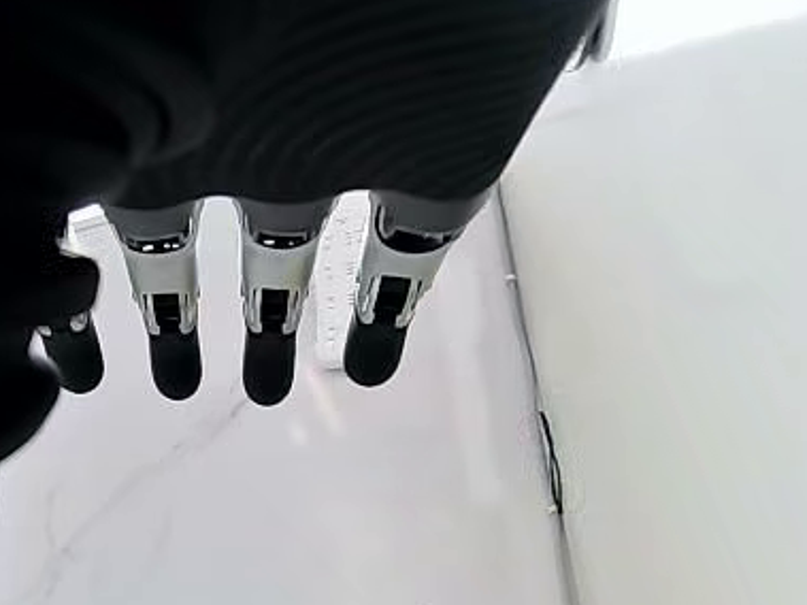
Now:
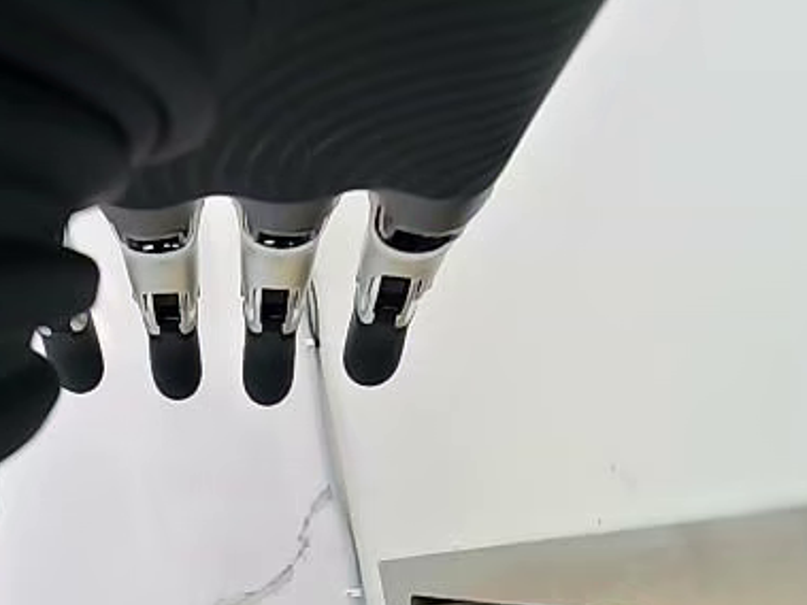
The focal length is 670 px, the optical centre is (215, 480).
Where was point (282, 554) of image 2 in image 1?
out of view
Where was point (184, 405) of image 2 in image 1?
[433, 553]
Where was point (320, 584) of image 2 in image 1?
out of view
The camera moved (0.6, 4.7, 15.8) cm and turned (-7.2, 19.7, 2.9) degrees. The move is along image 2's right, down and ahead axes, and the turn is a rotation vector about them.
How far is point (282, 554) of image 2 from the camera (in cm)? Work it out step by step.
Match in image 1: out of view, so can't triangulate
Estimated depth ≈ 58.9 cm
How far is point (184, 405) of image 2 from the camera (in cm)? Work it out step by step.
Match in image 1: (433, 553)
Lens distortion: small
Corrected for the turn = (433, 553) rotated by (7.2, -19.7, -2.9) degrees = (196, 461)
Parallax in y = 461 - 405 = 56 px
Pixels from centre = 461 - 480 = -19 px
Depth = (focal length * move down - pixels from centre * move ahead) / parallax = (670 * 4.7 - (-19) * 15.8) / 56 = (3149 - (-300.2)) / 56 = 3449.2 / 56 = 61.6 cm
